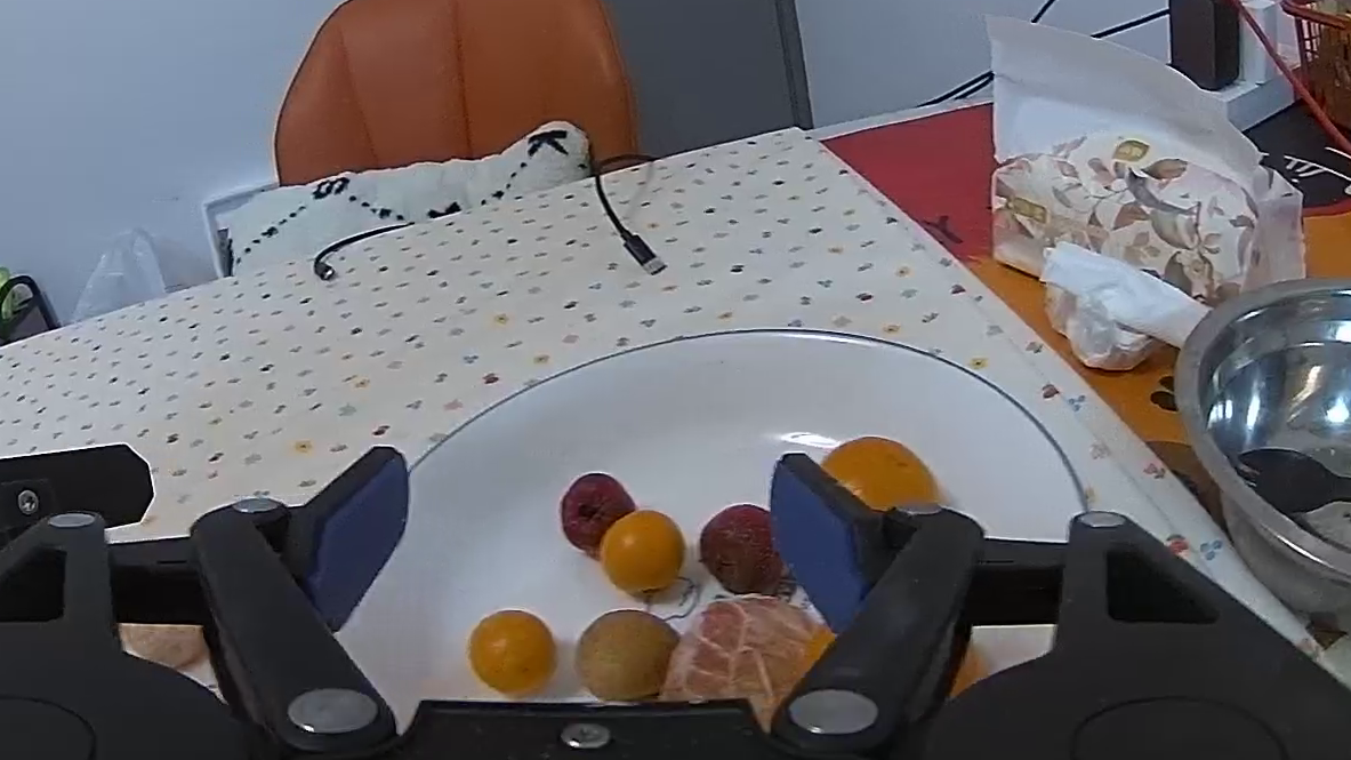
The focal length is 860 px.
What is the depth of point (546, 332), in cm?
42.9
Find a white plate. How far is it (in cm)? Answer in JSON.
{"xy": [690, 423], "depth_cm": 29.6}
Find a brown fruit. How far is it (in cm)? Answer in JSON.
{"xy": [620, 655], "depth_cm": 20.2}
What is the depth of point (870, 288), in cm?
39.2
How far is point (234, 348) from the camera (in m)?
0.50
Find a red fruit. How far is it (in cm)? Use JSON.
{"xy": [595, 500], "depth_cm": 26.1}
